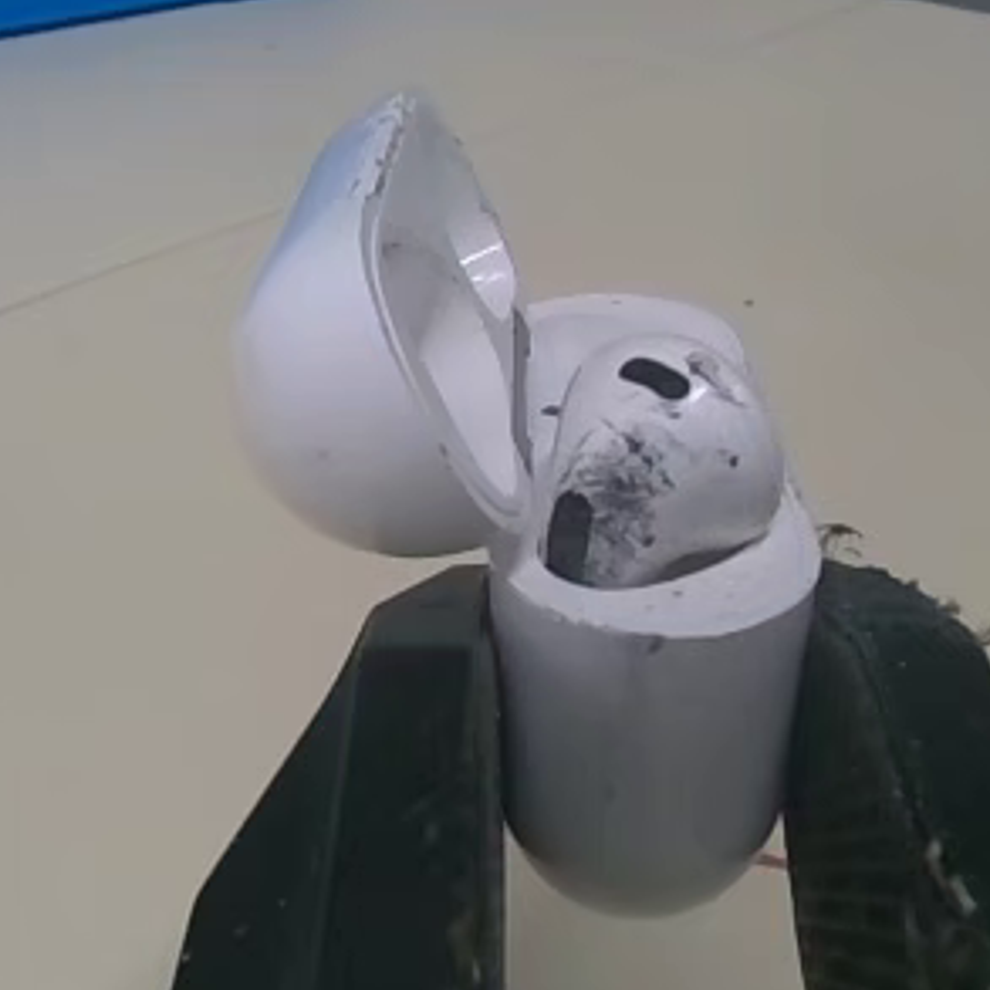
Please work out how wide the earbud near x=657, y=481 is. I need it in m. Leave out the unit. 0.014
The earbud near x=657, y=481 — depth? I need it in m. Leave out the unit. 0.076
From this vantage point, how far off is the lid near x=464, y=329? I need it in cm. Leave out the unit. 8.7
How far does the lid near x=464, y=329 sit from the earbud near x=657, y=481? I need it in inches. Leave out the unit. 0.7
